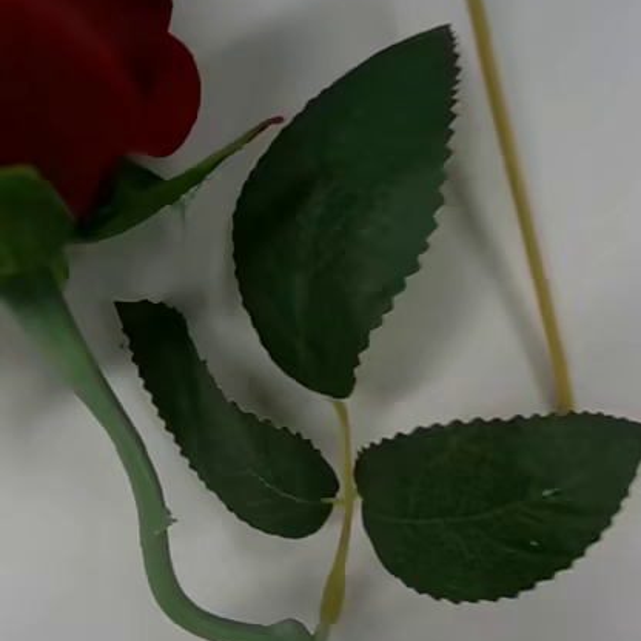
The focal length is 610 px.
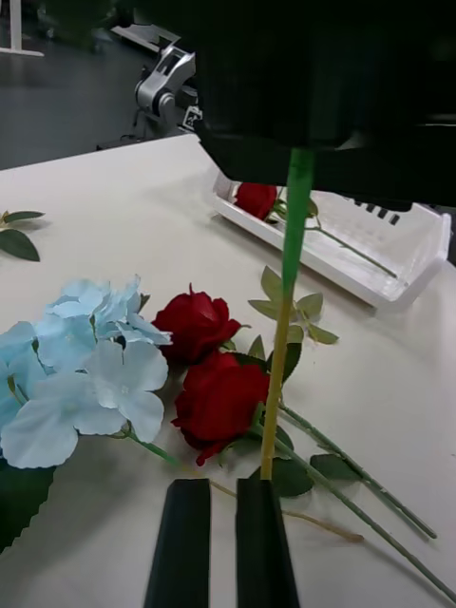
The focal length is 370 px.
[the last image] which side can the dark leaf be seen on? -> left
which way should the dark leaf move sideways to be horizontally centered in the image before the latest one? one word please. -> left
